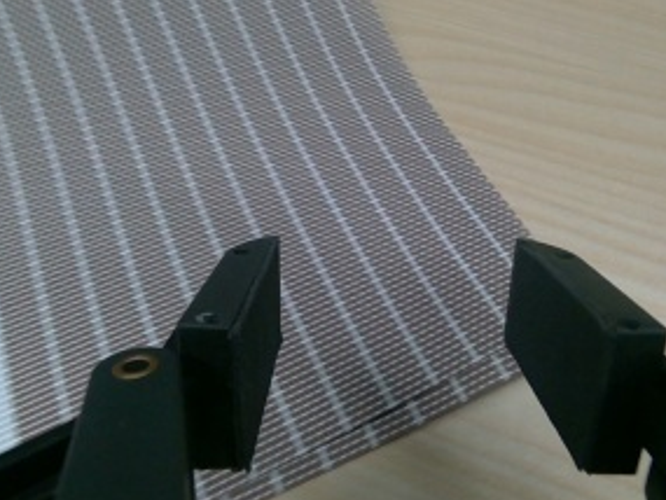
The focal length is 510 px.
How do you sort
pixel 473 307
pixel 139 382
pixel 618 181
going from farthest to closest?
pixel 618 181 → pixel 473 307 → pixel 139 382

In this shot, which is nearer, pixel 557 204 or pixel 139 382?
pixel 139 382

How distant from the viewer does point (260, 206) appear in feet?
0.54

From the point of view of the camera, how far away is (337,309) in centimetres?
14.9

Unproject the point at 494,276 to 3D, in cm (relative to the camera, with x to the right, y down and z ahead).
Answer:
(4.9, 0.8, 15.4)

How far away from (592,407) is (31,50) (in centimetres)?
22.5

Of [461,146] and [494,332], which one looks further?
[461,146]

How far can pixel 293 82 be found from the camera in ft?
0.63

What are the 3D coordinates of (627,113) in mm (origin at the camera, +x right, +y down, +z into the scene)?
(110, -51, 185)

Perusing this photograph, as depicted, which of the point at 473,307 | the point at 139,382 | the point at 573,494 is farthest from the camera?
the point at 473,307

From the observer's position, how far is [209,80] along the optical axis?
193 mm

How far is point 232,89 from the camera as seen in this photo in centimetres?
19.0

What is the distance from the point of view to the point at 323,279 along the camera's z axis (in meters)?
0.15

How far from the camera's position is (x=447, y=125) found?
0.600ft

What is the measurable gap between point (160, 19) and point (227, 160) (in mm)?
82

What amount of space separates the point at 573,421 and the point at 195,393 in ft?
0.18

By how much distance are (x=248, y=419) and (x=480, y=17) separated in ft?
0.65

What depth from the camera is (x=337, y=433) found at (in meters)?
0.13

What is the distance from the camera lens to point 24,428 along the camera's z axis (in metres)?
0.13

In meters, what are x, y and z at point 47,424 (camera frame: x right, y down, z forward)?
(-0.074, 0.046, 0.135)

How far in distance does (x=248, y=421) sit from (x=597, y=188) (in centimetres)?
14.5

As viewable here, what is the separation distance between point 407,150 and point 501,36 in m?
0.07

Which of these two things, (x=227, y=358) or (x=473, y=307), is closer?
(x=227, y=358)
